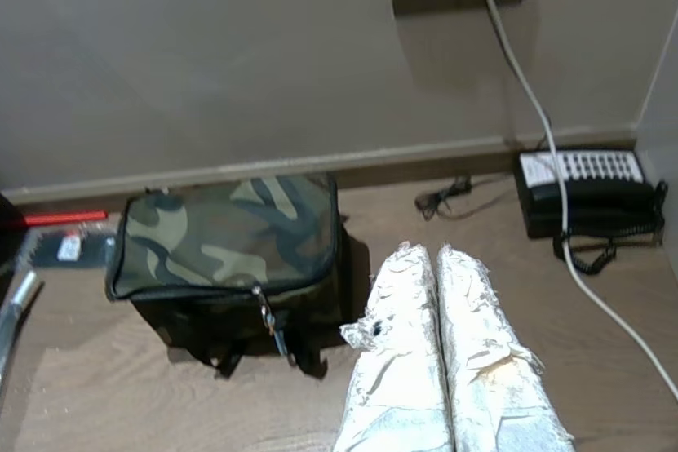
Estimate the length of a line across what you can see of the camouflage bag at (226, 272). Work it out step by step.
True size ≈ 28.6 cm
Opposite edges: (224, 184), (230, 373)
Size in the image = √((230 - 224)² + (373 - 184)²) = 189 px
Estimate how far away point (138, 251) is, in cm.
72.6
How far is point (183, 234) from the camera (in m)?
0.737
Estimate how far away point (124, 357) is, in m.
0.844
